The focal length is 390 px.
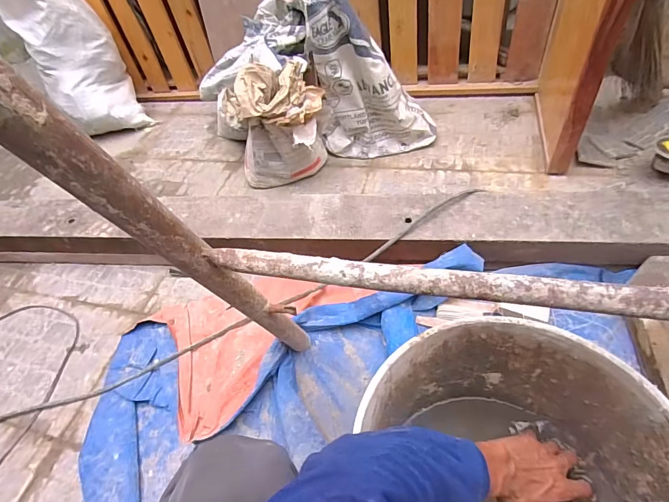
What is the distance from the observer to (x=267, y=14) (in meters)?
1.219

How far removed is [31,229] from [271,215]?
661mm

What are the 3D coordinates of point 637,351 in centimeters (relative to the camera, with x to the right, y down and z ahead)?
(51.8, 17.2, 69.3)

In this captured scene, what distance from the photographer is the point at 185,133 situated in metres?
1.450

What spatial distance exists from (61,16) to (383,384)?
1.504 meters

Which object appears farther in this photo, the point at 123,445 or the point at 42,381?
the point at 42,381

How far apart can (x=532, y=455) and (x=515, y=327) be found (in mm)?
161

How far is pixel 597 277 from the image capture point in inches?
31.96

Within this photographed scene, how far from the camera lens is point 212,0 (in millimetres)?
1288

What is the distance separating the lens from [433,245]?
32.38 inches

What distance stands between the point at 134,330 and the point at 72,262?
36.5 cm

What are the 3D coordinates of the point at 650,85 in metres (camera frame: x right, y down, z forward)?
(0.762, -0.400, 0.992)

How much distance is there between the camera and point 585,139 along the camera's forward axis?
41.88 inches

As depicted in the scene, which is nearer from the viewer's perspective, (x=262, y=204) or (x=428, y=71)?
(x=262, y=204)

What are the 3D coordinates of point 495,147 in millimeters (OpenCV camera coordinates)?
(456, -295, 1145)

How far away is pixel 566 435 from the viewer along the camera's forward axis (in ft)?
1.689

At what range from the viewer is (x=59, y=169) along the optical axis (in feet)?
0.845

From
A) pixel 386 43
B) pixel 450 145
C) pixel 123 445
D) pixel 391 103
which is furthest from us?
pixel 386 43

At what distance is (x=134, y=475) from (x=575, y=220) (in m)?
0.958

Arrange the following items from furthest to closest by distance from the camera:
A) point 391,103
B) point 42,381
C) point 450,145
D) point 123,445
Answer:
point 450,145 > point 391,103 > point 42,381 > point 123,445

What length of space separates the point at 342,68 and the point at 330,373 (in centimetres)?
77.5

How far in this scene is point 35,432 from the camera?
770 millimetres
